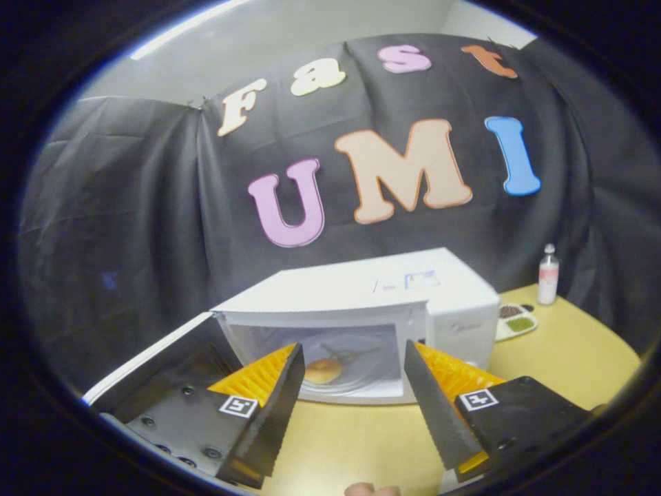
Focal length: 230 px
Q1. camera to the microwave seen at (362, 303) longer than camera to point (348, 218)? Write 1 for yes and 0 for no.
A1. 0

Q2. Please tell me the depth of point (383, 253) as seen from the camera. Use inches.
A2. I'd estimate 25.5 in.

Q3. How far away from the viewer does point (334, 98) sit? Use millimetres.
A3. Depth: 602 mm.

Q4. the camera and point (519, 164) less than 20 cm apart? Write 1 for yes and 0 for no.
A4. 0

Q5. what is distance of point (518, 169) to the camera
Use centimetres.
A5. Roughly 46.4 cm from the viewpoint.

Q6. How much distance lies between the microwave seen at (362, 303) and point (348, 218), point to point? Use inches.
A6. Roughly 17.3 in.

